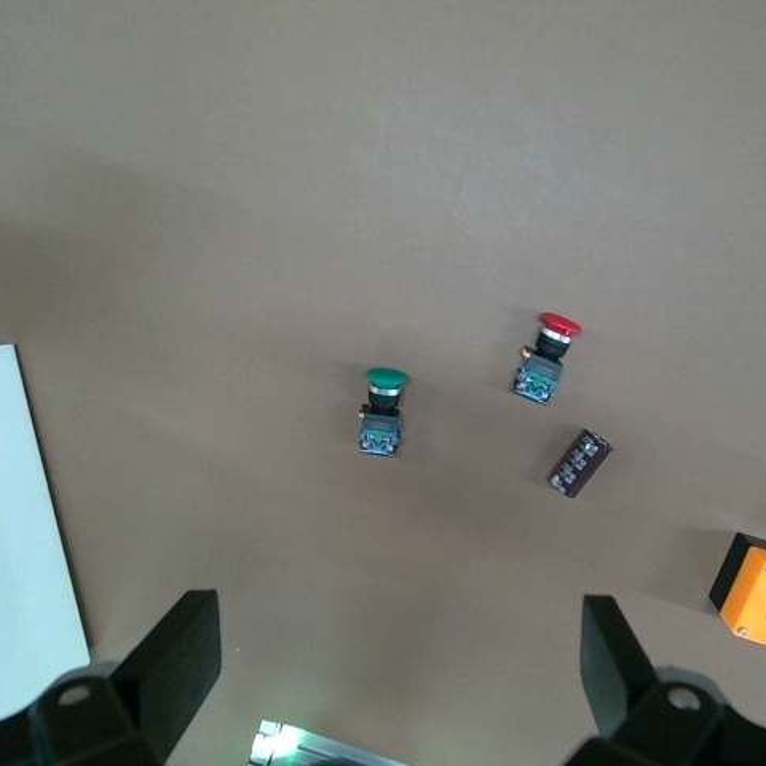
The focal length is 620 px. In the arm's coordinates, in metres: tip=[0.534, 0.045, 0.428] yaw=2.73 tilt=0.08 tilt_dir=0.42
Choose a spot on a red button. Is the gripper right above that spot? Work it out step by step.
Red button: at (556, 323)
Going straight down, the gripper lands at: (455, 369)
Gap right in the image ~ 0.091 m
Gap up in the image ~ 0.046 m
Image right, in the arm's axes = (cos(yaw), sin(yaw)) = (cos(2.73), sin(2.73)) = (-0.916, 0.400)
Image up, in the arm's axes = (-sin(yaw), cos(yaw)) = (-0.400, -0.916)
Move = gap right * image right + gap up * image up = 0.091 * (-0.916, 0.400) + 0.046 * (-0.400, -0.916) = (-0.102, -0.006) m
Target = tip + move = (0.534, 0.045) + (-0.102, -0.006) = (0.432, 0.039) m
Distance to move = sqrt((-0.102)**2 + (-0.006)**2) = 0.102 m
Lined up (within 0.02 m)? 0.102 >= 0.02, so no
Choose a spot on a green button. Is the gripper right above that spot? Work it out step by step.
Green button: at (382, 375)
Going straight down, the gripper lands at: (455, 369)
Gap right in the image ~ -0.068 m
Gap up in the image ~ -0.002 m
Image right, in the arm's axes = (cos(yaw), sin(yaw)) = (cos(2.73), sin(2.73)) = (-0.916, 0.400)
Image up, in the arm's axes = (-sin(yaw), cos(yaw)) = (-0.400, -0.916)
Move = gap right * image right + gap up * image up = -0.068 * (-0.916, 0.400) + (-0.002) * (-0.400, -0.916) = (0.063, -0.025) m
Target = tip + move = (0.534, 0.045) + (0.063, -0.025) = (0.597, 0.020) m
Distance to move = sqrt(0.063**2 + (-0.025)**2) = 0.068 m
Lined up (within 0.02 m)? 0.068 >= 0.02, so no
